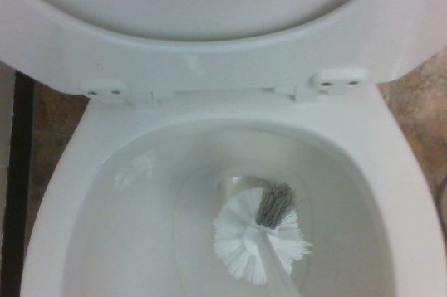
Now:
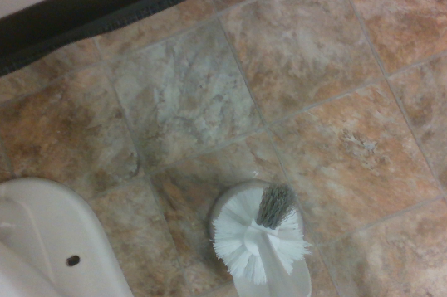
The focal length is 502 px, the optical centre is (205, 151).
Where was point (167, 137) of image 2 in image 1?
[426, 93]
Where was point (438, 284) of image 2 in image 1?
out of view
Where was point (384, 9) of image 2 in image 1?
out of view
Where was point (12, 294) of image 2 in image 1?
[396, 134]
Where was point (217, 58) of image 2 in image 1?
out of view
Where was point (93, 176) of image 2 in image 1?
hidden
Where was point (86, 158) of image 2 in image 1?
hidden
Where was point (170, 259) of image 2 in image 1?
hidden
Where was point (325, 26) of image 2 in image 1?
out of view
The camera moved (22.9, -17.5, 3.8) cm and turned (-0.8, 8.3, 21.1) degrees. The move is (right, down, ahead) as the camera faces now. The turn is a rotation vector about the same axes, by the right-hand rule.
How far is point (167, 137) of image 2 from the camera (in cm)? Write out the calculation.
Match in image 1: (426, 93)
Lens distortion: small
With the camera's turn undone = (426, 93) rotated by (0.8, -8.3, -21.1) degrees = (311, 29)
Parallax in x = 311 - 167 = 144 px
Pixels from centre = 311 - 205 = 106 px
Depth = (focal length × move right - pixels from centre × move ahead) / parallax = (502 × 22.9 - 106 × 3.8) / 144 = (11495.8 - 402.8) / 144 = 11093 / 144 = 77.0 cm
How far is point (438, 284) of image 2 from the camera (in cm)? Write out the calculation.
Match in image 1: out of view, so can't triangulate
Estimated depth ≈ 72.0 cm
